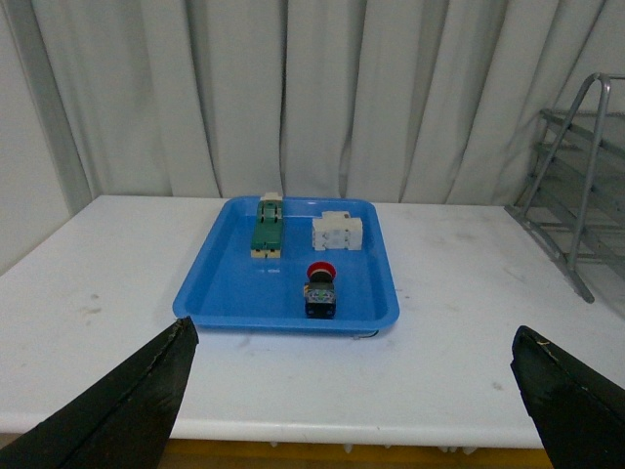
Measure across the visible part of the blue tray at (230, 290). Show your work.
Actual span ≈ 26.0 cm
Edge pixels: (196, 259), (389, 268)
Span in pixels = √((389 - 196)² + (268 - 259)²) = 193 px
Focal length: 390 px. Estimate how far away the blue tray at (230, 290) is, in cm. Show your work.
Distance from the camera = focal length · actual span / span in pixels = 390 · 26.0 / 193 = 52.5 cm
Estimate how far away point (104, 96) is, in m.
0.658
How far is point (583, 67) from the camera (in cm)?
60.8
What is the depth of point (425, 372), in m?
0.412
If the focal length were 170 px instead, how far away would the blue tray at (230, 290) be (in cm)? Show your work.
Distance from the camera = focal length · actual span / span in pixels = 170 · 26.0 / 193 = 22.9 cm
